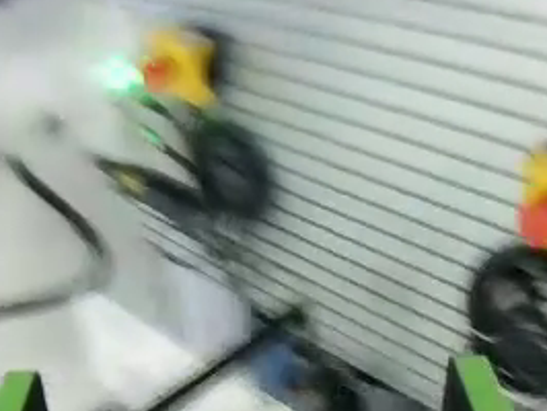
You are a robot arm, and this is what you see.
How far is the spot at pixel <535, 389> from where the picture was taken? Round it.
72 cm
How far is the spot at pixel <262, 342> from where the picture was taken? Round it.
74 cm
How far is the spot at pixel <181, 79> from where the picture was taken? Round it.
87 cm
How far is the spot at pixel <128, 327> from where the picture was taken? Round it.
118 cm
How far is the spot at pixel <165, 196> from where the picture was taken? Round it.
106 cm
